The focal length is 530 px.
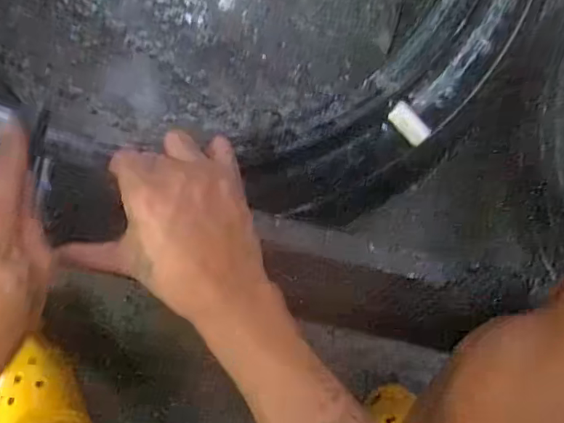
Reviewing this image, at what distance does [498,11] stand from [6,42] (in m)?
0.54

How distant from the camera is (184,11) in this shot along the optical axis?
657 mm

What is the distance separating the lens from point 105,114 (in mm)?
638

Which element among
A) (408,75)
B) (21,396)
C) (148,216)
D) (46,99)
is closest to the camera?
(148,216)

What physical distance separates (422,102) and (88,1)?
45.4 centimetres

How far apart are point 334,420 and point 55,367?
39.9cm

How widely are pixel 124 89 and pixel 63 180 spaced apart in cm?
18.5

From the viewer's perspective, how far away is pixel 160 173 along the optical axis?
341 mm

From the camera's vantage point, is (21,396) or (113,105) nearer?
(21,396)

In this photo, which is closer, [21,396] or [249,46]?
[21,396]

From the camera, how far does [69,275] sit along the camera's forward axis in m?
0.63

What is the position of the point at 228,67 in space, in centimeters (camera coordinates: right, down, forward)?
(-6.5, -17.6, 65.5)

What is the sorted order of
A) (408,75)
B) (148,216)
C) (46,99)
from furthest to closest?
(46,99) > (408,75) > (148,216)

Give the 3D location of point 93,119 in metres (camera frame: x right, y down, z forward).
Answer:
(-0.222, -0.108, 0.636)

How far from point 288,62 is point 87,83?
0.795ft

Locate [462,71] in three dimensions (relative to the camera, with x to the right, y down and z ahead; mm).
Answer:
(144, -112, 419)

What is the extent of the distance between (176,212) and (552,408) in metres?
0.28

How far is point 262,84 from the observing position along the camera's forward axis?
656 millimetres

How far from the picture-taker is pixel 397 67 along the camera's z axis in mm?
425

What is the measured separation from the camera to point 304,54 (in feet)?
2.17

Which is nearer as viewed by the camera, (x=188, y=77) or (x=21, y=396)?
(x=21, y=396)

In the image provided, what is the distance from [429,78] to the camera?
16.00 inches

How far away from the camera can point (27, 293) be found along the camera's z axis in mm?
302
